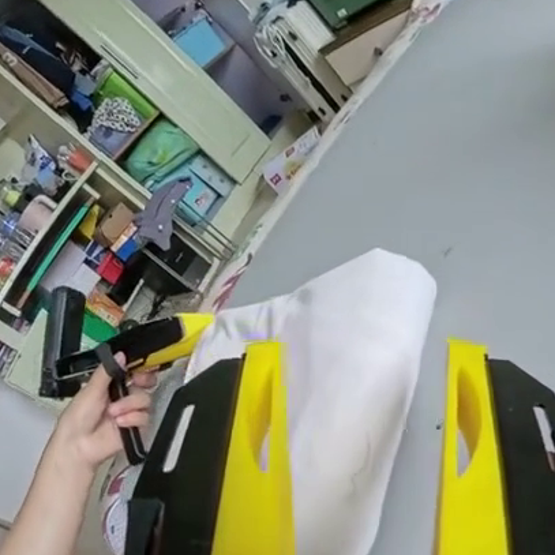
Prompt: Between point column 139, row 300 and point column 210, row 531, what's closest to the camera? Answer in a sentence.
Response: It looks like point column 210, row 531 is nearer.

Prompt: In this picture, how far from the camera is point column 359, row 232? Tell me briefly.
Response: Approximately 432 millimeters.

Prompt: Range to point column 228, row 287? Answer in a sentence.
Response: It's roughly 617 millimeters from the lens.

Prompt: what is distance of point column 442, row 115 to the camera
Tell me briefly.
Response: Approximately 495 millimeters.

